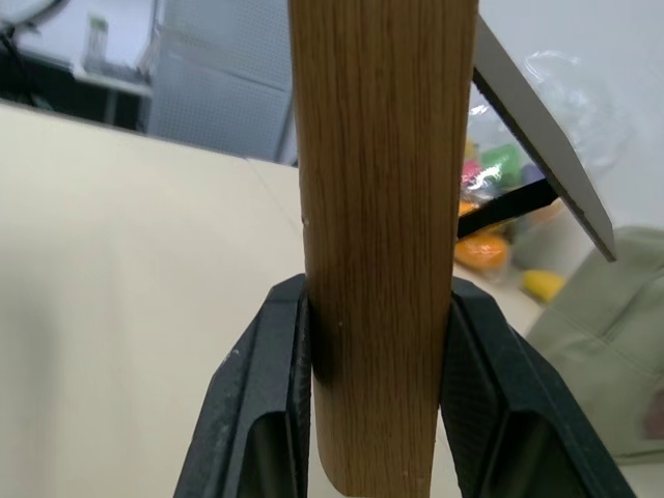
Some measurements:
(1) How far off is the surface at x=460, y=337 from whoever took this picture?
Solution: 74 mm
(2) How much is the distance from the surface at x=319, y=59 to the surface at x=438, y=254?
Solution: 38 mm
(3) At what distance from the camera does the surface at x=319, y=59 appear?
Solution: 64 mm
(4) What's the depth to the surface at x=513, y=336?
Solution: 69 mm
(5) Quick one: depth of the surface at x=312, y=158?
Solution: 70 mm
